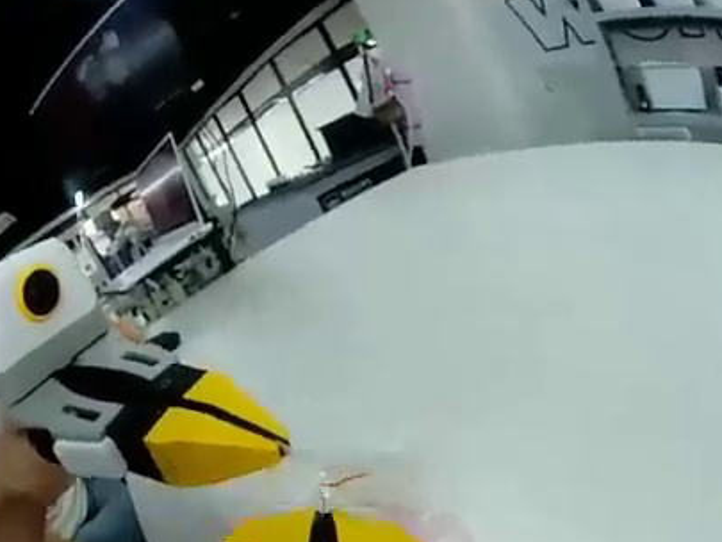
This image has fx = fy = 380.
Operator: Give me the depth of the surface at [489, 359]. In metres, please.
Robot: 0.267 m
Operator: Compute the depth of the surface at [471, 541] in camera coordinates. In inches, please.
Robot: 5.5 in
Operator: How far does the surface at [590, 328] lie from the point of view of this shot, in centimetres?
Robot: 25.1 cm
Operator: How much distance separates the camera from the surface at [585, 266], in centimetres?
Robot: 33.5 cm
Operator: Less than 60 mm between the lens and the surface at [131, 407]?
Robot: nope
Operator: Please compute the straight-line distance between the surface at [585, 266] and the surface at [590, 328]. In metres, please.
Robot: 0.109 m
